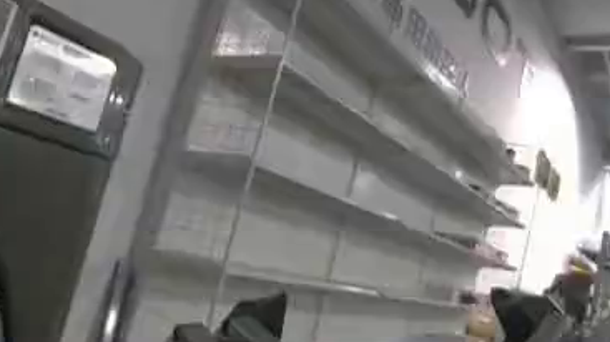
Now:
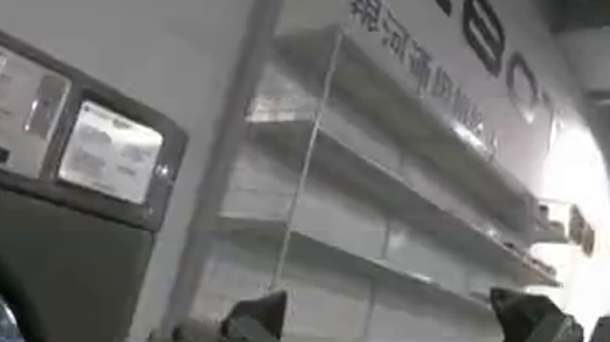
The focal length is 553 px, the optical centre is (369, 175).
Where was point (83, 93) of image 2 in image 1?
[32, 18]
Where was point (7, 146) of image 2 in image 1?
out of view
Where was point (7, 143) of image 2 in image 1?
out of view
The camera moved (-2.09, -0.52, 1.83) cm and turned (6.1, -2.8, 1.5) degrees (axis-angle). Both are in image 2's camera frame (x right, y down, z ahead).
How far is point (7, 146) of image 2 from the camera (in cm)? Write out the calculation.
Same point in image 1: out of view, so can't triangulate
Estimated depth ≈ 44.7 cm
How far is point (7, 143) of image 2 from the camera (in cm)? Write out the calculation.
Same point in image 1: out of view, so can't triangulate
Estimated depth ≈ 44.7 cm
